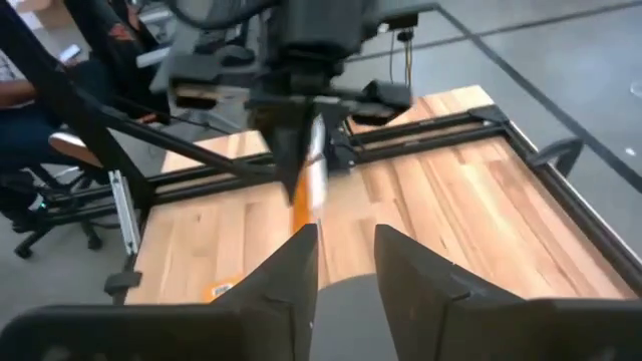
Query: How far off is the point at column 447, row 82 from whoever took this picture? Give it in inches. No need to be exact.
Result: 91
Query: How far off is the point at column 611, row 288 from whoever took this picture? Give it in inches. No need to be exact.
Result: 17
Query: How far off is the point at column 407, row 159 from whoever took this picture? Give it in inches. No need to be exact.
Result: 25
